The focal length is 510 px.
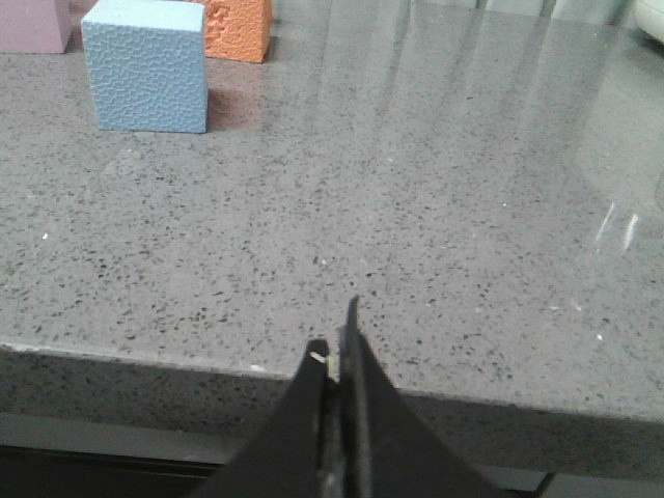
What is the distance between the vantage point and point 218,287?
7.87 inches

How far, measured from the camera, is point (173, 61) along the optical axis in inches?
11.02

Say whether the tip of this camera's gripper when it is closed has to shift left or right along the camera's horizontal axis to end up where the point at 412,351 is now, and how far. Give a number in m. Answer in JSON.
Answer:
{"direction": "right", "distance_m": 0.027}

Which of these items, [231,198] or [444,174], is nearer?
[231,198]

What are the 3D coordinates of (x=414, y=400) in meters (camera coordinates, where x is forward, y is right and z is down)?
(0.171, 0.029, 0.055)

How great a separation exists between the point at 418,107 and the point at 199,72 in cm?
16.7

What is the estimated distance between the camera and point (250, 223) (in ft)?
0.777

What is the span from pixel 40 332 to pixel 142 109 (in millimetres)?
159

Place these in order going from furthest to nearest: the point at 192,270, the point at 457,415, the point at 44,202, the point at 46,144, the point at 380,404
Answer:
the point at 46,144, the point at 44,202, the point at 192,270, the point at 457,415, the point at 380,404

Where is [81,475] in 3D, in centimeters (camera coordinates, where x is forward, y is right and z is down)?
(20.4, -9.8, 9.5)

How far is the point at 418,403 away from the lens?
17.2 centimetres

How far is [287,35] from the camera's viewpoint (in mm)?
488

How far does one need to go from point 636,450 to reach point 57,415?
20.3 cm

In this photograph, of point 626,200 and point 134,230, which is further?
point 626,200

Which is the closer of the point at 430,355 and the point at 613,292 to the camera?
the point at 430,355

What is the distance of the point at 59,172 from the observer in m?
0.254

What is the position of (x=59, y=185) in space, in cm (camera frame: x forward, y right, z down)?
(24.5, -12.8, -2.5)

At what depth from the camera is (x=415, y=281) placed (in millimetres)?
216

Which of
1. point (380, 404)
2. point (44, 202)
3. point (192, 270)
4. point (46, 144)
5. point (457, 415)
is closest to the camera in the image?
point (380, 404)

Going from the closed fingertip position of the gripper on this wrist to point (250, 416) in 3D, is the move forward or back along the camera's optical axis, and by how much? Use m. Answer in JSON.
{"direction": "forward", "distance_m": 0.062}

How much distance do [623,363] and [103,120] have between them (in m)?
0.282

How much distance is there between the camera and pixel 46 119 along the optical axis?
11.73 inches

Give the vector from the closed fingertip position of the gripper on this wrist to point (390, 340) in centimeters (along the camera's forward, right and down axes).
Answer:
(7.1, 2.0, 0.6)

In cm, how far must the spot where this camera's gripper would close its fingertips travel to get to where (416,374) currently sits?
6.7

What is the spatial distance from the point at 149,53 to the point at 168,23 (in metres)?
0.019

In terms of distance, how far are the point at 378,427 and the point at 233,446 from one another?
0.422 ft

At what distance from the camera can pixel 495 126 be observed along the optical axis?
36.4 centimetres
